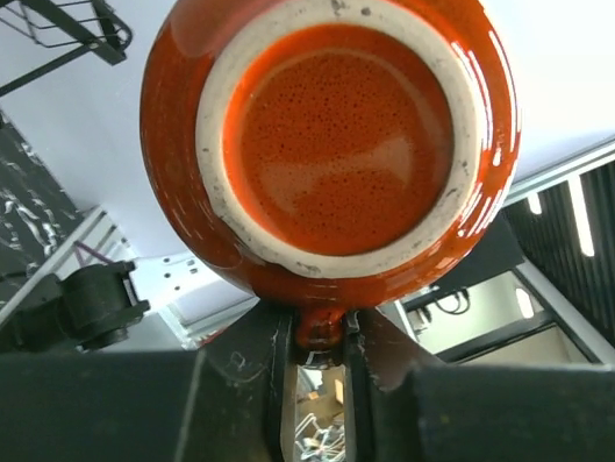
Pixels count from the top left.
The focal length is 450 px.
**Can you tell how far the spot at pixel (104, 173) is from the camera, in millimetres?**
Its depth is about 764 mm.

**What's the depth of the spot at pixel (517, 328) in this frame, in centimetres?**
463.5 cm.

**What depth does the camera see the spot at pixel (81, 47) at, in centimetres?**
Approximately 45.8 cm.

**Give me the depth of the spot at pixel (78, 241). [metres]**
It's roughly 0.708 m from the lens.

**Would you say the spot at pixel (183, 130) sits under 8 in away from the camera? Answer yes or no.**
Yes.

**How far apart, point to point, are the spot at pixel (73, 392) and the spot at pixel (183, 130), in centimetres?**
It's about 6.0 cm.

